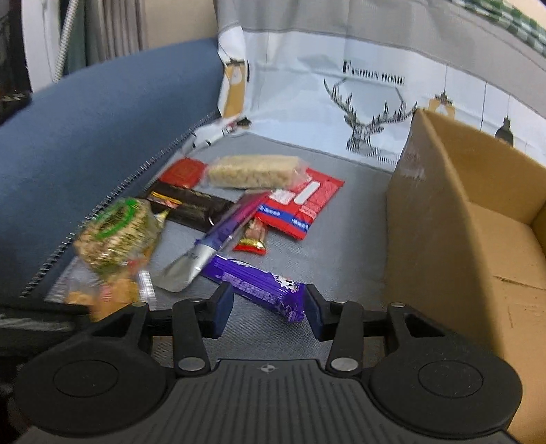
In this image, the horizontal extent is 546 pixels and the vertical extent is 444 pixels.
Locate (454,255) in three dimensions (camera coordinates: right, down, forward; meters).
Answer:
(0.099, 0.018, 0.114)

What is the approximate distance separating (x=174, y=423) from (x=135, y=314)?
5.3cm

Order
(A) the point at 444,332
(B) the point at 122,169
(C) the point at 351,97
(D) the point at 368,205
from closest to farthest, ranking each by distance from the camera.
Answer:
(A) the point at 444,332 → (B) the point at 122,169 → (D) the point at 368,205 → (C) the point at 351,97

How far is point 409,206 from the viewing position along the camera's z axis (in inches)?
8.67

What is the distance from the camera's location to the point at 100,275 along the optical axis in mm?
186

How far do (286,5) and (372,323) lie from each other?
1.937 feet

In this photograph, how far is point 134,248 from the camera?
192mm

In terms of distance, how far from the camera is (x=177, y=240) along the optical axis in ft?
0.838

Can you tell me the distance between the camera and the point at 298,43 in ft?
1.451

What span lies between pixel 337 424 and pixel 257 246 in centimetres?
21.2

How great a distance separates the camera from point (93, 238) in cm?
18.8

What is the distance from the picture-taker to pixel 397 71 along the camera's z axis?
40.8 centimetres

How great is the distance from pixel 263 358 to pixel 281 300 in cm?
4.8

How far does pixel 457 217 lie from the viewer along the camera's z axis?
122 mm

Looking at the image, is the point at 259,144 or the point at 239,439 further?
the point at 259,144

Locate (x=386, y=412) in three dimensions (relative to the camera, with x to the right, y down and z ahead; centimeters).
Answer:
(2.4, 3.9, 3.9)

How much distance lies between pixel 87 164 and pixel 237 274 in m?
0.185

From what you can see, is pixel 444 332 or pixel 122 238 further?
pixel 122 238

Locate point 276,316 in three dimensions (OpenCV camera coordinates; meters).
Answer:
(0.003, 0.077, 0.203)

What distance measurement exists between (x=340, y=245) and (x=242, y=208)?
109 millimetres

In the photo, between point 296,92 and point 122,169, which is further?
point 296,92

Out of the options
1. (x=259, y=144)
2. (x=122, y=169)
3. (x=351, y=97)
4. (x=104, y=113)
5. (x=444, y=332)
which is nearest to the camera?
(x=444, y=332)

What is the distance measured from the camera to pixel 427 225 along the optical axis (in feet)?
0.544
